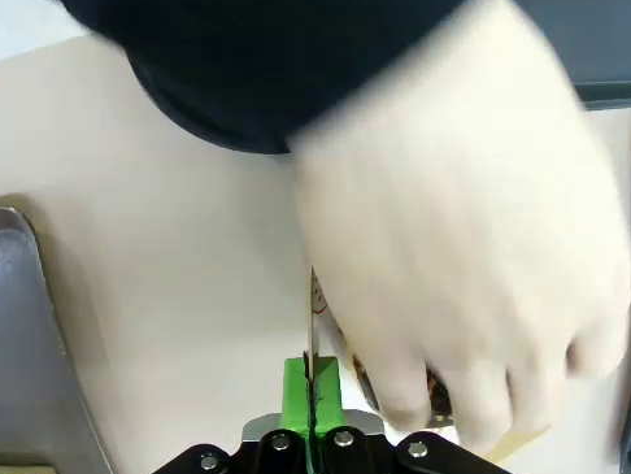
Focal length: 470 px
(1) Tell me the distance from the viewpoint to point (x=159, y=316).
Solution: About 319 millimetres.
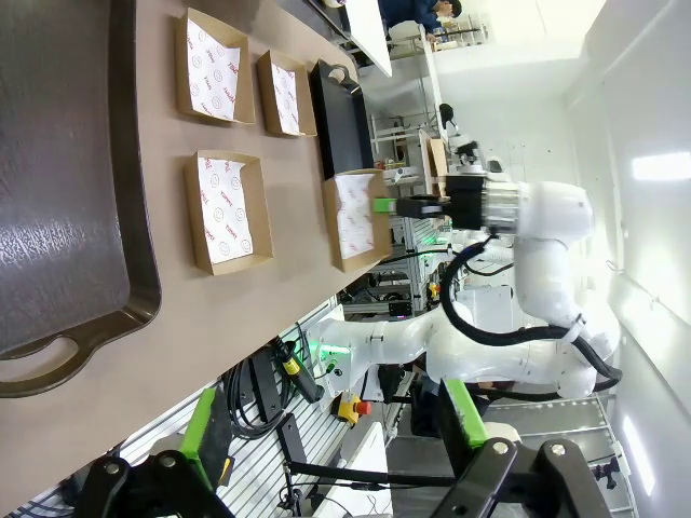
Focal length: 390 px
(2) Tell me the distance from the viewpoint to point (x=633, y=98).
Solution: About 2219 millimetres.
